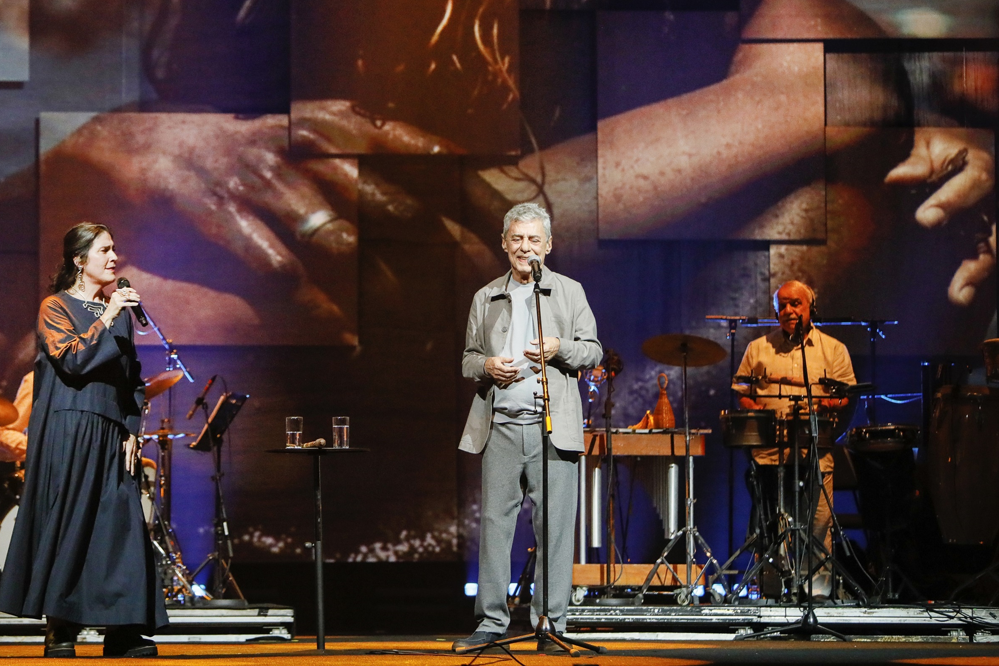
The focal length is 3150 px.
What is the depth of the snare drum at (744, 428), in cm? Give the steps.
Opposite edges: (721, 428), (775, 428)
True span ~ 24.2 cm
Span in pixels = 775 - 721 = 54 px
Depth = focal length * true span / span in pixels = 3150 * 24.2 / 54 = 1411.7 cm
